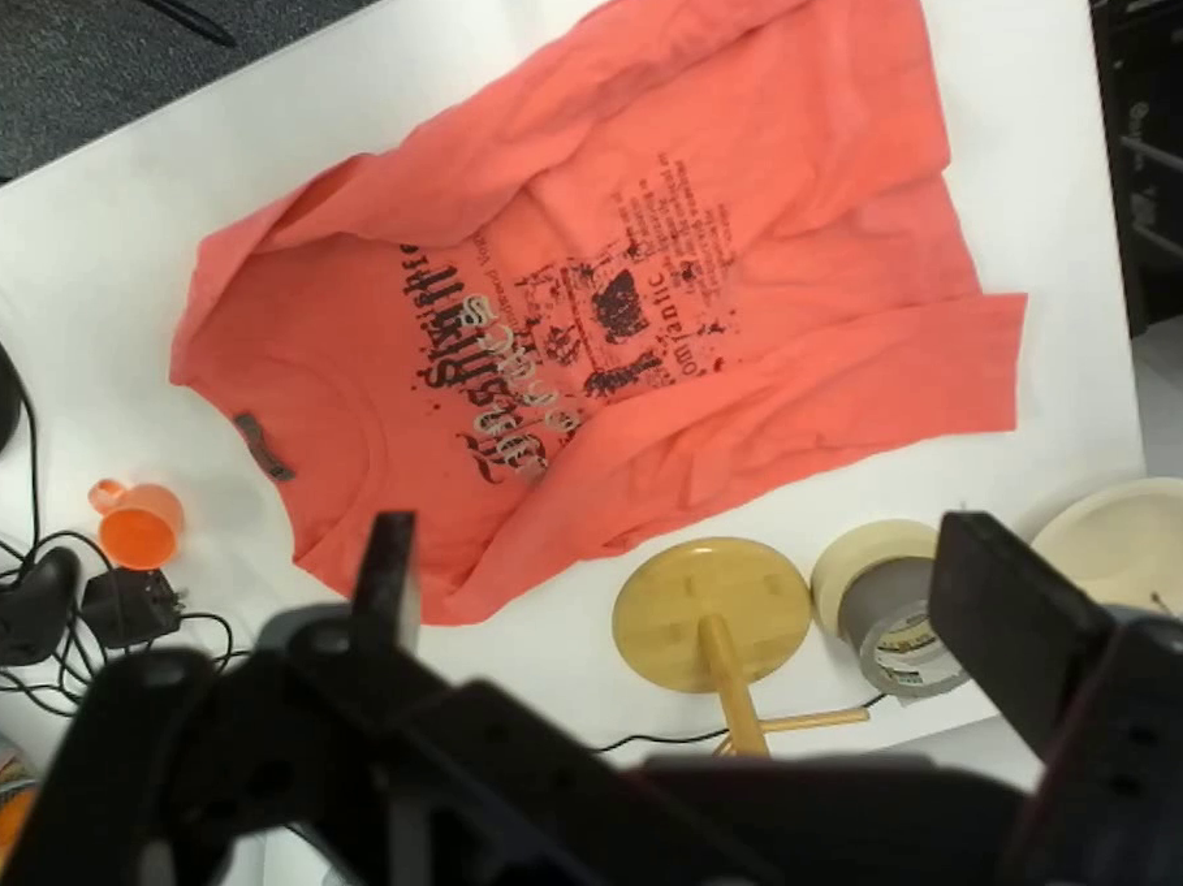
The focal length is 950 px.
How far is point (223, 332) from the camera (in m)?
0.666
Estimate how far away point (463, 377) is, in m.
0.695
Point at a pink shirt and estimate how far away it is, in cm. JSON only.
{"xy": [587, 293], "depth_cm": 66.4}
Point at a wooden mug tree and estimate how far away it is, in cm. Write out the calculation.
Pixel: (712, 601)
Edge pixels: (660, 685), (811, 613)
Span in pixels = sqrt((811 - 660)**2 + (685 - 613)**2) = 167 px
Physical span ~ 14.3 cm
Depth = focal length * physical span / span in pixels = 950 * 14.3 / 167 = 81.3 cm
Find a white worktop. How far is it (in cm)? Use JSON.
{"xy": [223, 158], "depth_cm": 61.8}
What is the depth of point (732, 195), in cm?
63.0
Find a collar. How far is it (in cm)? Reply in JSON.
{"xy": [358, 436], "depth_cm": 71.2}
